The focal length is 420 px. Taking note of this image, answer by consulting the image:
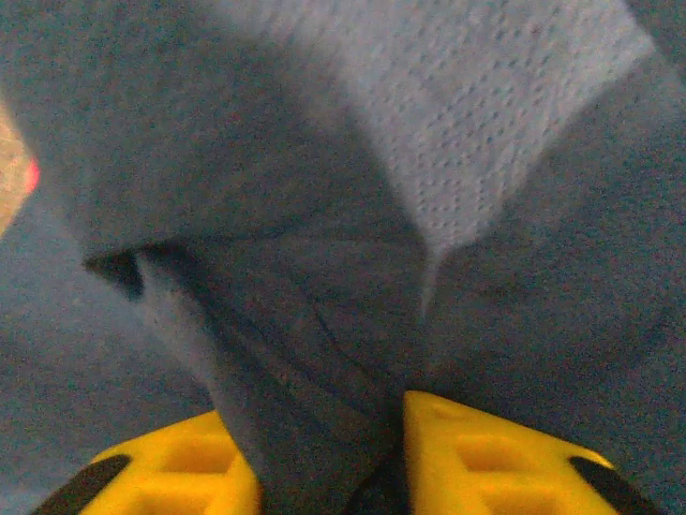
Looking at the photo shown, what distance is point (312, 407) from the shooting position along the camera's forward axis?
8.1 centimetres

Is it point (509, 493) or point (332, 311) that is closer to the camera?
point (509, 493)

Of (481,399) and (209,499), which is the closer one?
(209,499)

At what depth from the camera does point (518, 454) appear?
0.222 feet

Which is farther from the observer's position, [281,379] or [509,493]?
[281,379]

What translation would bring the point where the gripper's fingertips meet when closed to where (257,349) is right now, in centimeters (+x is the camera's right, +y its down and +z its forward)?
(-1.8, -1.6, -1.0)

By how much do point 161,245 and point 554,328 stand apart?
0.275ft

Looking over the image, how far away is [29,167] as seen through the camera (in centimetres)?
17.4

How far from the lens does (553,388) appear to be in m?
0.086

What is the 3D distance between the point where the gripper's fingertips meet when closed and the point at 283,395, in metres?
0.021

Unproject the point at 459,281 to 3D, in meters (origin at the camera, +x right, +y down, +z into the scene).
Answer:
(0.024, 0.006, 0.089)

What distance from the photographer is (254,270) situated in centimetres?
9.2

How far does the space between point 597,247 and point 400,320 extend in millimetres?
43

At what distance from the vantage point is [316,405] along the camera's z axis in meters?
0.082

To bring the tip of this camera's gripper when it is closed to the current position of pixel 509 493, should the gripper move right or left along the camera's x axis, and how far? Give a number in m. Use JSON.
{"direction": "right", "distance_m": 0.022}

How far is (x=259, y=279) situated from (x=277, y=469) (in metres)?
0.038

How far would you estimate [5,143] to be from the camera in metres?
0.175

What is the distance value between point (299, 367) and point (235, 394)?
0.015 meters

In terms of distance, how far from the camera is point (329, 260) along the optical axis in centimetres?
9.2

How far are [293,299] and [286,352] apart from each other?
0.038ft

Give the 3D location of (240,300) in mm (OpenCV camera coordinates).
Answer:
(-22, 10, 88)

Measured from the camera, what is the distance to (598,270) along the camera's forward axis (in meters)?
0.085

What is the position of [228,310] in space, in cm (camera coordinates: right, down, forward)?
(-2.4, 1.2, 8.6)
